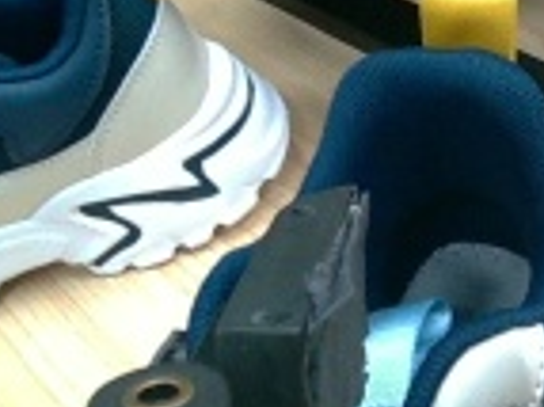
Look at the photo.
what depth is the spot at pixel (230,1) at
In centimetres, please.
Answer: about 40.7 centimetres
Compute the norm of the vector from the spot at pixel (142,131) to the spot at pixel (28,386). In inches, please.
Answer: about 3.3 inches
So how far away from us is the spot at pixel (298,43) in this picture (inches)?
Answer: about 14.6 inches
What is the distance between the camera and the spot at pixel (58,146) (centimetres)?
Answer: about 26.0 centimetres
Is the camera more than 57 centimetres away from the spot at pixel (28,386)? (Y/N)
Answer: N
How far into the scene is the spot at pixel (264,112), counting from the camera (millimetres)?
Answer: about 296 millimetres
